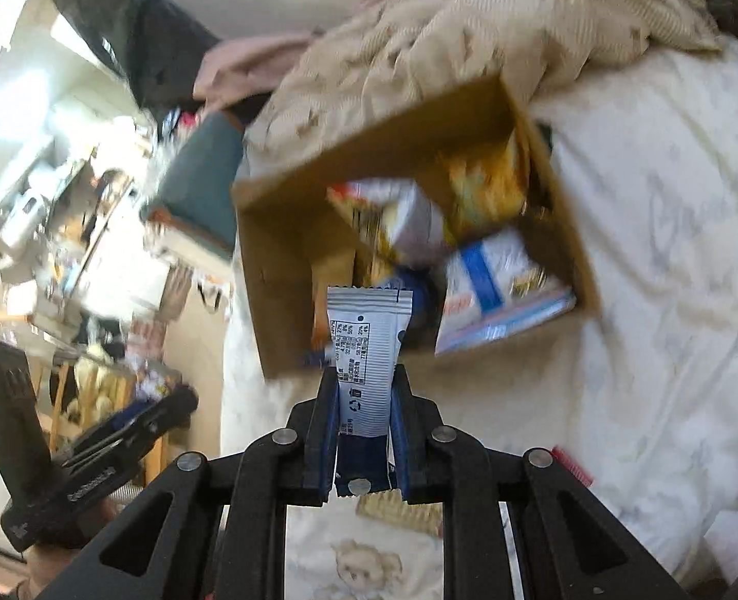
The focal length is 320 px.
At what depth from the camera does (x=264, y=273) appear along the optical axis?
319mm

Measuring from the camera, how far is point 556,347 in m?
0.227

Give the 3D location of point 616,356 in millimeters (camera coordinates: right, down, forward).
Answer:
(195, 45, 189)

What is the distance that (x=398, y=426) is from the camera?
87 millimetres

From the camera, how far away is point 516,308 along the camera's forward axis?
0.210 m

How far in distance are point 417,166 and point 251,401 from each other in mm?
370

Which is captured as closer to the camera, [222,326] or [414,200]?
[414,200]

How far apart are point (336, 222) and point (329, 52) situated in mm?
488

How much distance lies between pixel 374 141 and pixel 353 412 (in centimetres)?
22.3

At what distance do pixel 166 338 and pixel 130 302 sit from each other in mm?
509

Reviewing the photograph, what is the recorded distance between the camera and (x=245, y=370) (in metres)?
0.446

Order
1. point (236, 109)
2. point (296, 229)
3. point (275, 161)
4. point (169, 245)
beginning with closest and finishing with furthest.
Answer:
point (296, 229), point (275, 161), point (236, 109), point (169, 245)

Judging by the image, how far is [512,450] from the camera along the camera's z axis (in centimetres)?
21.4

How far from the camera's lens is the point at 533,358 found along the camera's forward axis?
0.237 m

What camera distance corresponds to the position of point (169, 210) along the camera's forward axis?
531 mm

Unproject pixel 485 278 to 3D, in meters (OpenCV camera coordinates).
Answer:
(0.085, -0.015, 0.219)

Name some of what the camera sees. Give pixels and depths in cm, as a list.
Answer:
- narrow white-and-navy sachet (367, 360): 11.1 cm

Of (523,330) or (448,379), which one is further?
(448,379)
